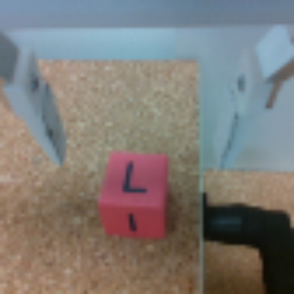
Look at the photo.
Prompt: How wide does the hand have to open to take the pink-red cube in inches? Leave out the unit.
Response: 1.3

